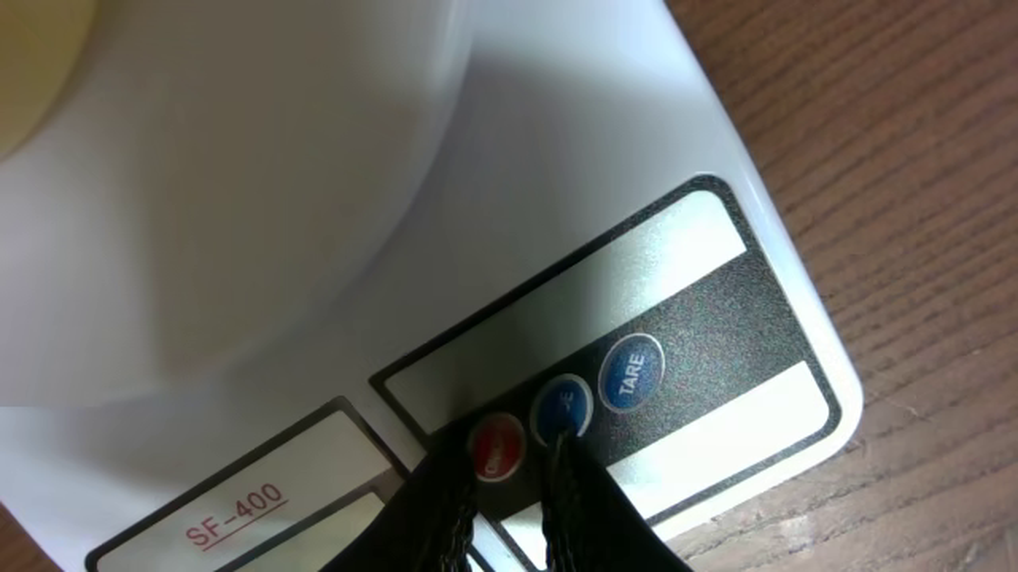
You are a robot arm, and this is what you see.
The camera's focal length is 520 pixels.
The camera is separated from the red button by 0.095 m.
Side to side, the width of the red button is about 0.010 m.
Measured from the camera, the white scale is 0.087 m away.
